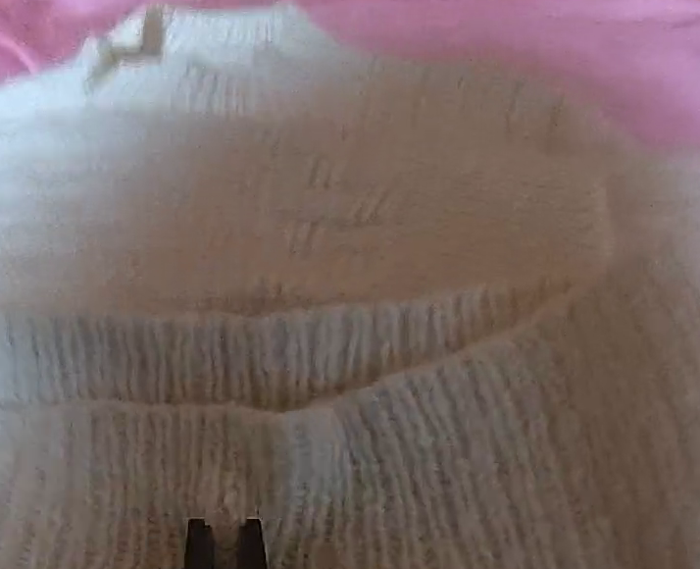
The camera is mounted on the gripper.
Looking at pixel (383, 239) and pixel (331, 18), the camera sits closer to pixel (383, 239).
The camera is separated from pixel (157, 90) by 26.9 centimeters.
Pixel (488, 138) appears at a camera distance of 24.1 centimeters.
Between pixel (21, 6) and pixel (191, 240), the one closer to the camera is pixel (191, 240).
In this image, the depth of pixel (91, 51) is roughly 30.0 centimeters.
